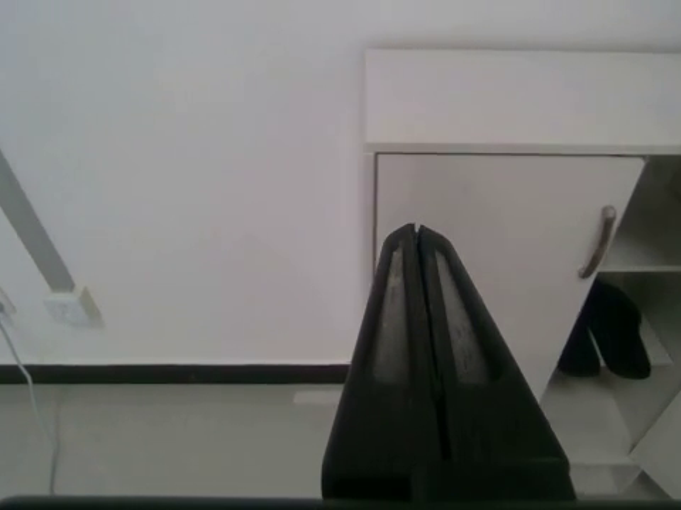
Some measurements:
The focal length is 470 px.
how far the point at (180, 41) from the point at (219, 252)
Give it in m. About 0.343 metres, straight-line.
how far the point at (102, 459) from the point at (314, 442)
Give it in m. About 0.421 metres, straight-line.
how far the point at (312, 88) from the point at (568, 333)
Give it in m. About 0.451 metres, straight-line.
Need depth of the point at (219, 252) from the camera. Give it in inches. That's 32.4 inches.
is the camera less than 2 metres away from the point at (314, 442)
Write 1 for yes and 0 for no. 1
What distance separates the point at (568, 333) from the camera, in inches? Depth: 20.7 inches.
